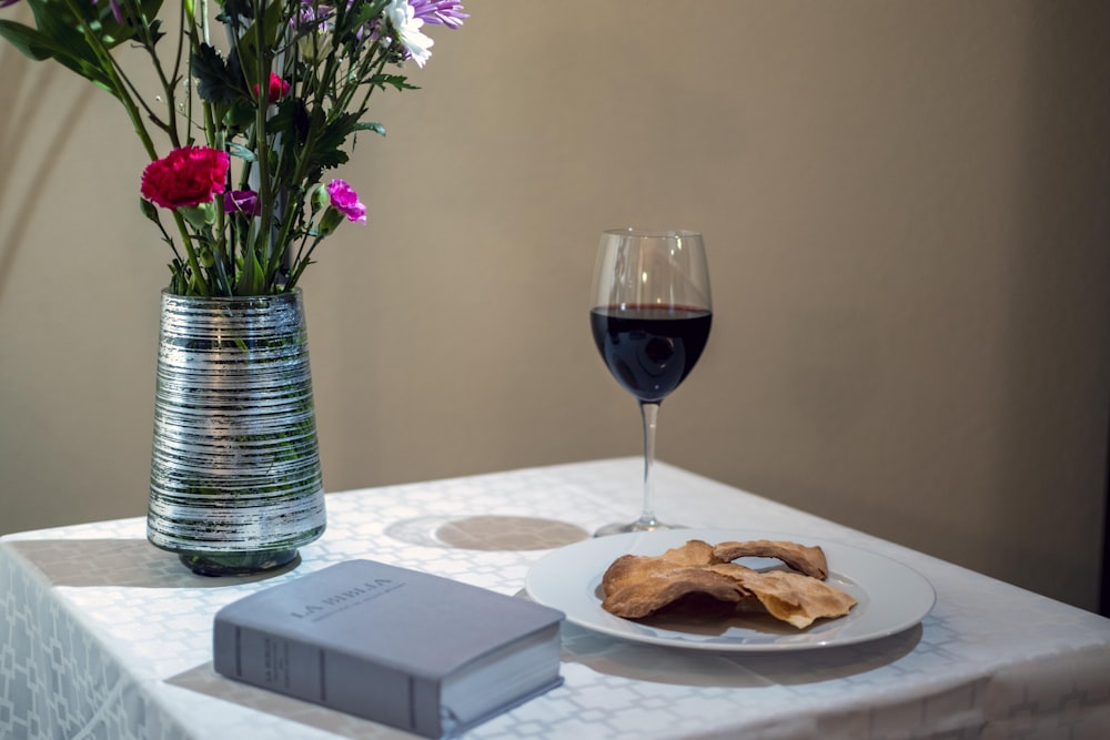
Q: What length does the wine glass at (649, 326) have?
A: About 0.22 m, I think.
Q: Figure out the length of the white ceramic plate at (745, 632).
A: Probably 0.26 m.
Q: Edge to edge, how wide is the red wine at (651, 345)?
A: About 0.08 m, judging by the image.
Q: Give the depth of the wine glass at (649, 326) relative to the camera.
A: Maybe 1.33 m.
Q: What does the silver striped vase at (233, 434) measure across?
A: I'd say 0.11 m.
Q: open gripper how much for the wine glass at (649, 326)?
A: It's about 0.09 m across.
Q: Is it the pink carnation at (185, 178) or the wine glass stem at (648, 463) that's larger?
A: That would be the wine glass stem.
